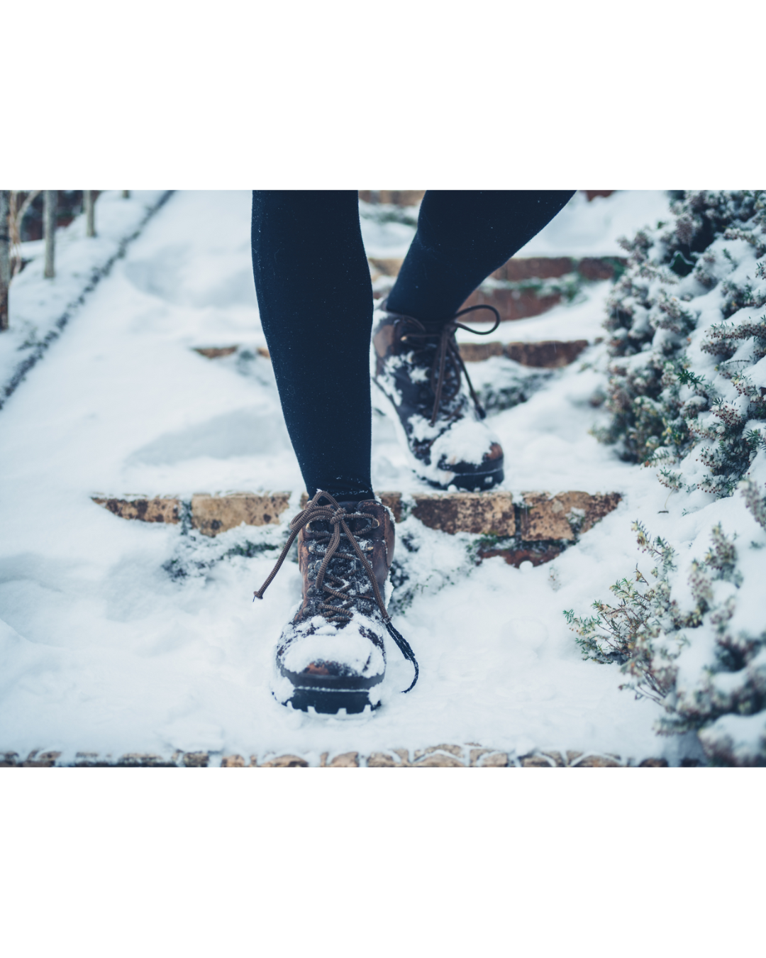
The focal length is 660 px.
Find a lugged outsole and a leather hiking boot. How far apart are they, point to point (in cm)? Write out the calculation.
Lugged outsole: pixel (330, 701), depth ~ 60.2 cm
Leather hiking boot: pixel (337, 608), depth ~ 65.4 cm
Gap in the image plane ~ 7.4 cm
Depth gap = 65.4 - 60.2 = 5.2 cm
Distance = sqrt(gap in the image plane**2 + depth gap**2) = sqrt(7.4**2 + 5.2**2) = 9.0 cm
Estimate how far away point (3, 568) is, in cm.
72.8
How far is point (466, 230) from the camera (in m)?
0.739
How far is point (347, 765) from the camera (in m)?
0.550
